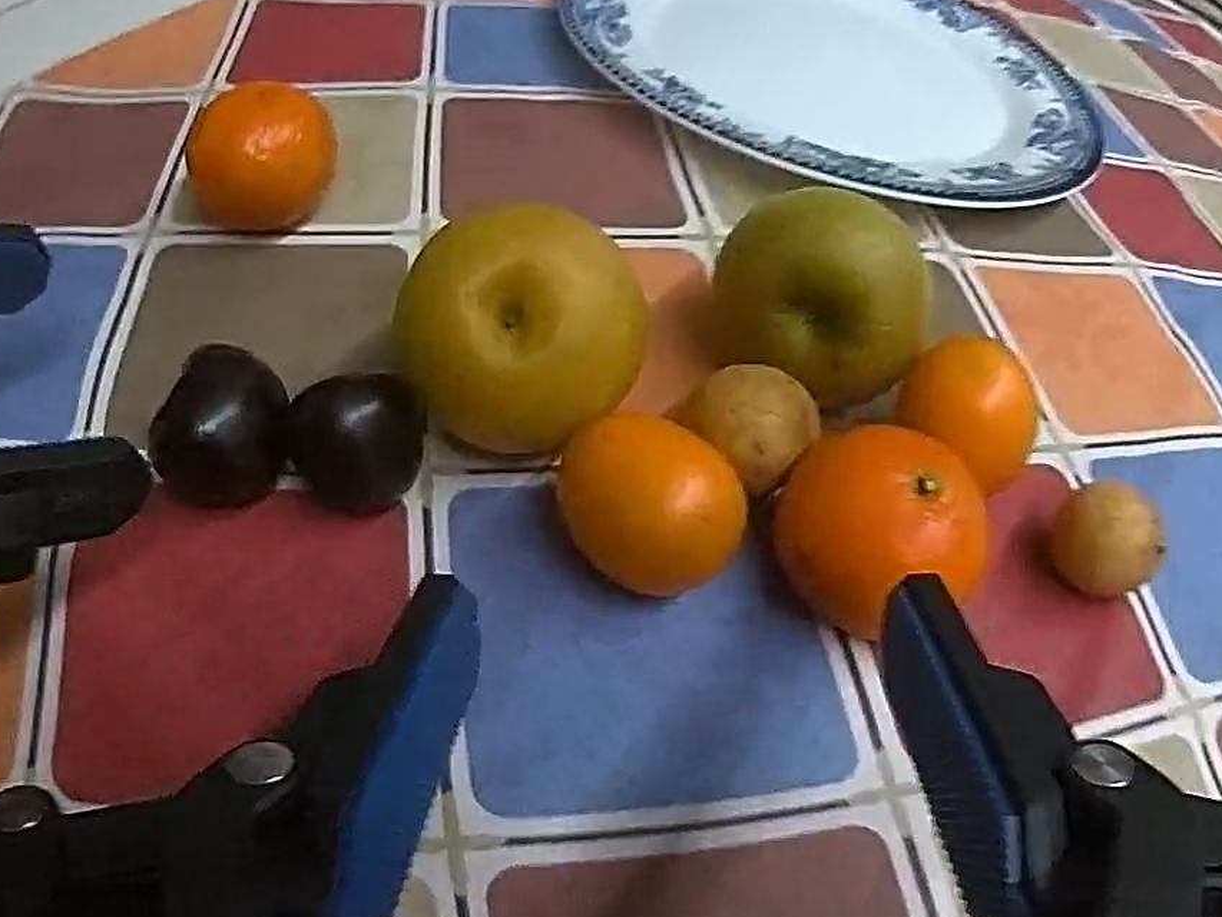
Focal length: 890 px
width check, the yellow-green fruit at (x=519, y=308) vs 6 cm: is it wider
nope
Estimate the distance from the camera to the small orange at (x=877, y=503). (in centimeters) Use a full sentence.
From where the picture was taken, the small orange at (x=877, y=503) is about 14.9 cm away.
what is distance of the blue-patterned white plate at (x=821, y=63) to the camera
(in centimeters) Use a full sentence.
The distance from the camera to the blue-patterned white plate at (x=821, y=63) is 32.7 cm.
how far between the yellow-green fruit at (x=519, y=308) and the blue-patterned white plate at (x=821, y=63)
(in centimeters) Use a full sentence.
Measured in 3D, the distance from the yellow-green fruit at (x=519, y=308) to the blue-patterned white plate at (x=821, y=63) is 22.0 cm.
